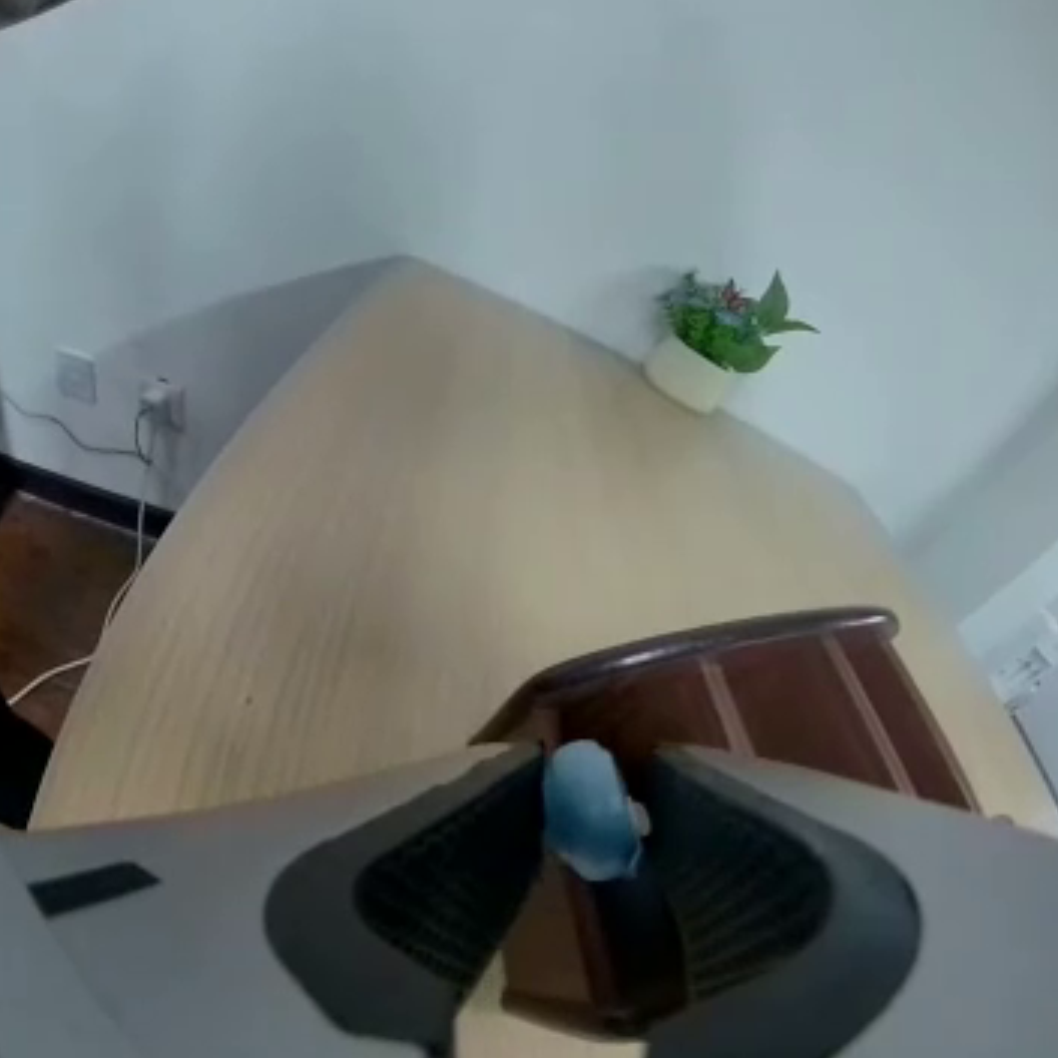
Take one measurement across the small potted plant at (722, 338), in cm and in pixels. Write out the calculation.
Physical size ≈ 16.1 cm
Opposite edges: (679, 283), (748, 371)
Apparent size = √((748 − 679)² + (371 − 283)²) = 112 px
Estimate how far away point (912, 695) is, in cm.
14.5
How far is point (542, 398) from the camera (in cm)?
42.6
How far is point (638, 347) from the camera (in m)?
0.69
